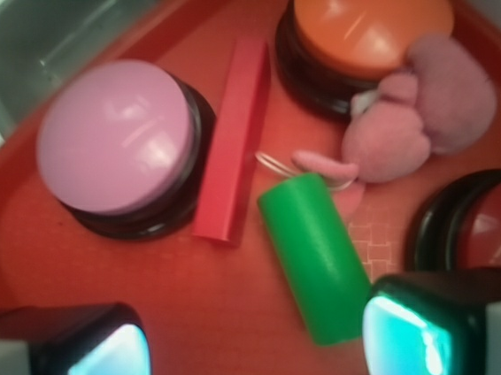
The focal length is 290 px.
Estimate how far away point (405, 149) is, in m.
0.107
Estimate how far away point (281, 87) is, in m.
0.149
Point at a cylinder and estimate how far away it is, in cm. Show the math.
Location: (314, 256)
Edges: (287, 179), (352, 339)
Span in the image = √((352 - 287)² + (339 - 179)²) = 173 px
Real span ≈ 5.9 cm
Depth = focal length · real span / span in the image = 290 · 5.9 / 173 = 9.9 cm
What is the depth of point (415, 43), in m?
0.104
